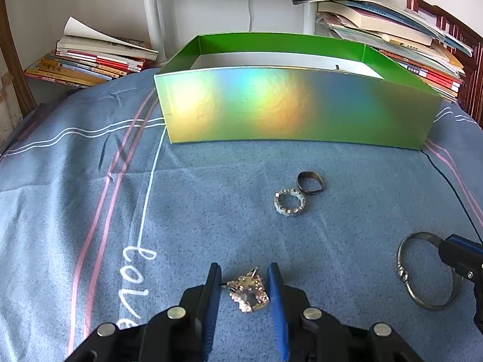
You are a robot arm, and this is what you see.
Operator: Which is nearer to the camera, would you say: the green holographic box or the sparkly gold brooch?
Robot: the sparkly gold brooch
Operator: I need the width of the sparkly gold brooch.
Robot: 0.7 inches
